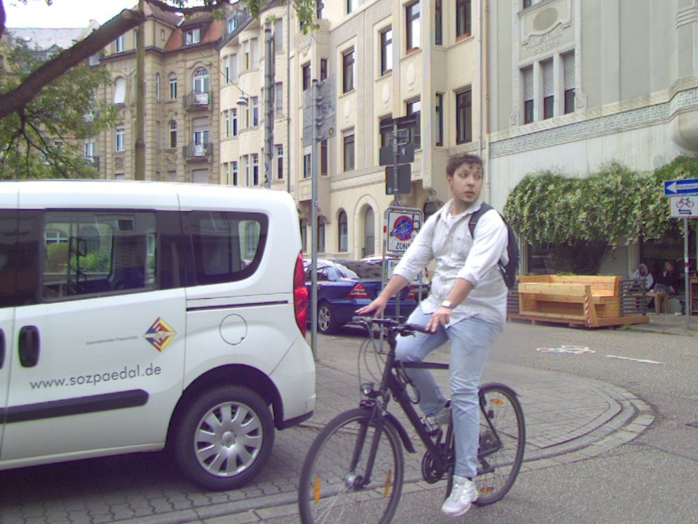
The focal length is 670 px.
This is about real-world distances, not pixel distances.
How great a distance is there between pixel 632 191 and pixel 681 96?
238cm

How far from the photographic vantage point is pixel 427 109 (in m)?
24.8

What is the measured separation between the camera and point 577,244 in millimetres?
19278

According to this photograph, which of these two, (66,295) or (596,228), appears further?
(596,228)

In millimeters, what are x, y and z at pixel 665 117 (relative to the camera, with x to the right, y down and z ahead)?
(7909, -3505, 17192)

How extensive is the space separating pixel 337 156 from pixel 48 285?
29.2 m

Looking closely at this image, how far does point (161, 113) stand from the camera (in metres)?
50.2

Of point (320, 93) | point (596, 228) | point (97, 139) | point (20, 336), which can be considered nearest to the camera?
point (20, 336)

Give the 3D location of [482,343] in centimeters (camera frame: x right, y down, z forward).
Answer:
(75, 44, 385)

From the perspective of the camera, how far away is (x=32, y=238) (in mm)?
3555

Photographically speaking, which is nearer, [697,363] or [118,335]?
[118,335]

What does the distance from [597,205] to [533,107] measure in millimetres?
4926

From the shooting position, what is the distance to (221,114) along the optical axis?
150ft

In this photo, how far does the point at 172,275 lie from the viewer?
12.9ft

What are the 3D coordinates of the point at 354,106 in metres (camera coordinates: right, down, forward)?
(0.23, -6.91, 30.79)

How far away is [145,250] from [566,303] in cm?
1357

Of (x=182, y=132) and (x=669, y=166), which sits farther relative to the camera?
(x=182, y=132)

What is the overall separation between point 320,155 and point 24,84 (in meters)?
28.1

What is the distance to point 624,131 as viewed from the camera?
18399mm

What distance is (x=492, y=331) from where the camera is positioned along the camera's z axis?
386 cm

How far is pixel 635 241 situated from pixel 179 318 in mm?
17153

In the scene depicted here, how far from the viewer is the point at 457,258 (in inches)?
160

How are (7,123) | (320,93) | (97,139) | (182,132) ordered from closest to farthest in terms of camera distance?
1. (320,93)
2. (7,123)
3. (182,132)
4. (97,139)
